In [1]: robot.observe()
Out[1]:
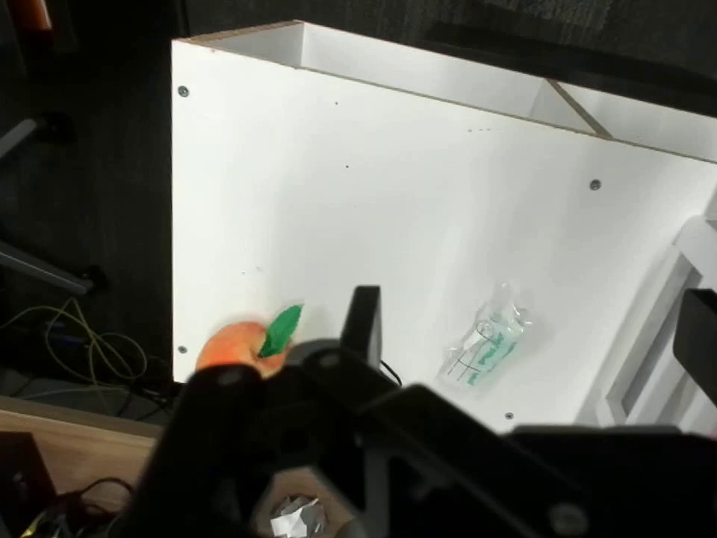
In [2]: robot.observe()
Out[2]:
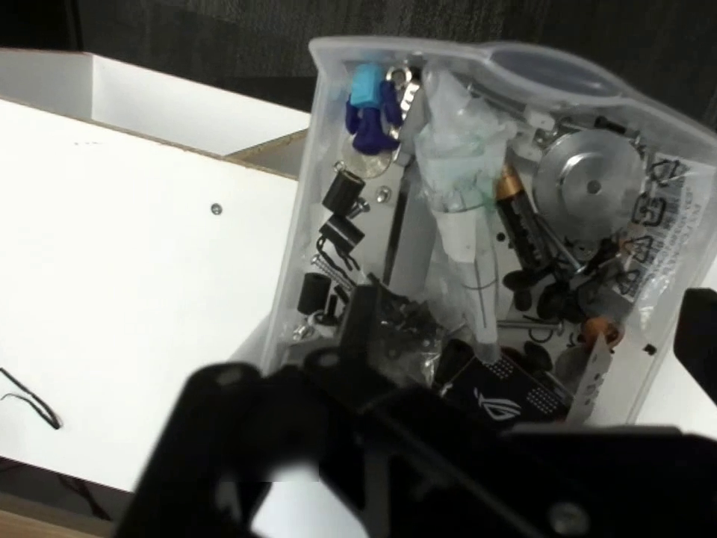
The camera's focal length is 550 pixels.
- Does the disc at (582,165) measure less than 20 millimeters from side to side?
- No
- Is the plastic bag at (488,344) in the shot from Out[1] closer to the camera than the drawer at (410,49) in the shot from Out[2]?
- No
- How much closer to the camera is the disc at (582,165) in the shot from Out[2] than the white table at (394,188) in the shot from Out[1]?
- 178 millimeters
